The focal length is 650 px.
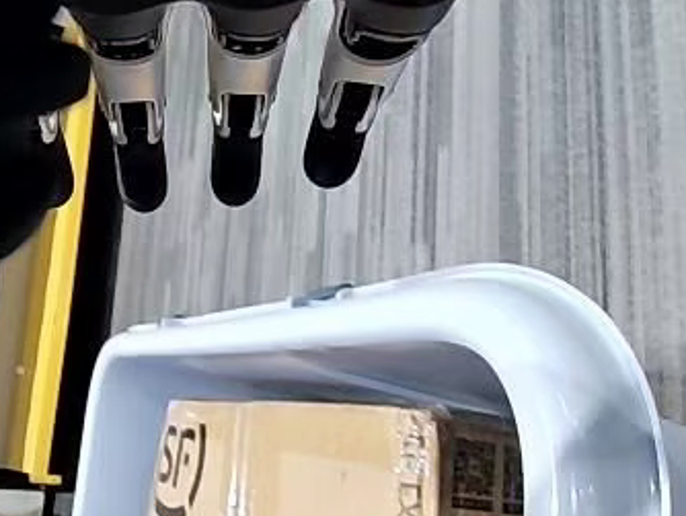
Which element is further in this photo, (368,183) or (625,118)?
(368,183)

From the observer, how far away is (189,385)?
41.4cm

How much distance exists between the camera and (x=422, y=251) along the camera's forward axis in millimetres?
788

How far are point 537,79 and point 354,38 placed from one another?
0.625 meters

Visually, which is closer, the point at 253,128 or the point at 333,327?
the point at 253,128

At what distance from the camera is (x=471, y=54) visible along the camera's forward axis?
800 mm

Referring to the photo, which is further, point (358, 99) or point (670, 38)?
point (670, 38)

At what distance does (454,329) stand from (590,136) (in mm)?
536

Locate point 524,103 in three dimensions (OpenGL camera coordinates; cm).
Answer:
(17.6, 15.3, -72.3)

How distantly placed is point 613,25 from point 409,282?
0.562 m

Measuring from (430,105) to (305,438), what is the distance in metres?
0.628

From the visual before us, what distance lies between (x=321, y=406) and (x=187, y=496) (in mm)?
131

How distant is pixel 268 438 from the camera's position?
0.295 metres

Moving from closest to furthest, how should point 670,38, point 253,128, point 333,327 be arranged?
1. point 253,128
2. point 333,327
3. point 670,38

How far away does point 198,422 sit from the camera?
356mm

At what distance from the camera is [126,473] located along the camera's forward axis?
1.336ft

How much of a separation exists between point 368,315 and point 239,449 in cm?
15.5

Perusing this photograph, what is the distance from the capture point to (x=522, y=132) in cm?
71.7

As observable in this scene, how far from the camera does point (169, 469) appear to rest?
0.372 meters

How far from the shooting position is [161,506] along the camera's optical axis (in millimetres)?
368

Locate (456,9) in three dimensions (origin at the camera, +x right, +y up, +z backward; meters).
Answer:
(0.126, 0.289, -0.833)

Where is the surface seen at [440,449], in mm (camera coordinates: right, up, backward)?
(31, -63, -220)

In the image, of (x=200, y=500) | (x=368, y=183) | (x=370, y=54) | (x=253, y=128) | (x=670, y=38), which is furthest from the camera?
(x=368, y=183)
